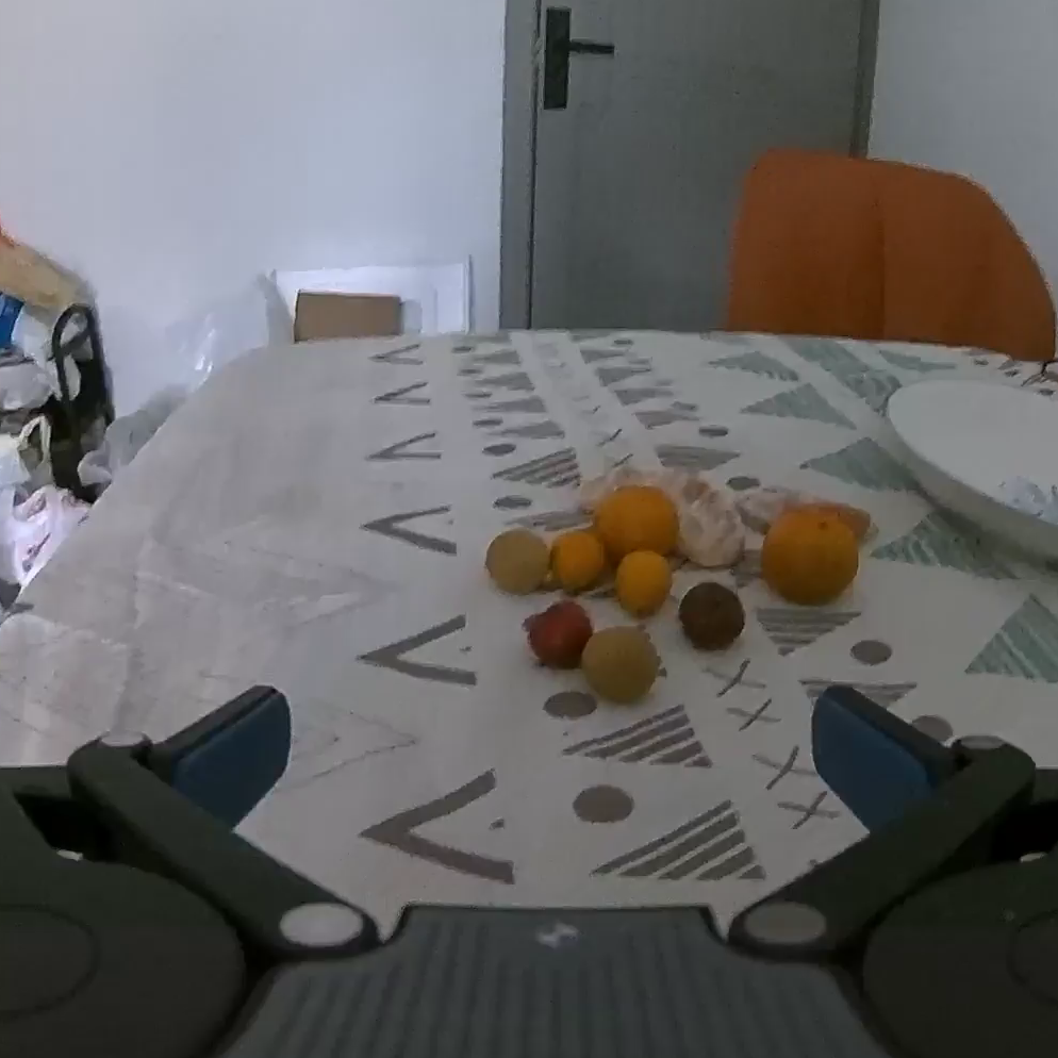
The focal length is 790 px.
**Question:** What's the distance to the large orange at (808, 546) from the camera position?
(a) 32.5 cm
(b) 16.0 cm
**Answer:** (a) 32.5 cm

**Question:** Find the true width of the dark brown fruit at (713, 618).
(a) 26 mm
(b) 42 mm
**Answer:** (a) 26 mm

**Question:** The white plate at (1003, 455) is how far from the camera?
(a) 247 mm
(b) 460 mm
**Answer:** (b) 460 mm

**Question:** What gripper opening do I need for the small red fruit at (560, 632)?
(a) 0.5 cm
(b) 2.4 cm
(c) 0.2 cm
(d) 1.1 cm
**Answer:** (b) 2.4 cm

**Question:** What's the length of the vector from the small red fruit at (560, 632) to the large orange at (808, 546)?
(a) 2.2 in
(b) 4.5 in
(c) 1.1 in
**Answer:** (b) 4.5 in

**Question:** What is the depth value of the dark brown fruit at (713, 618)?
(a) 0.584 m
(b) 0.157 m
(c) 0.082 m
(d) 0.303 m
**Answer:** (d) 0.303 m

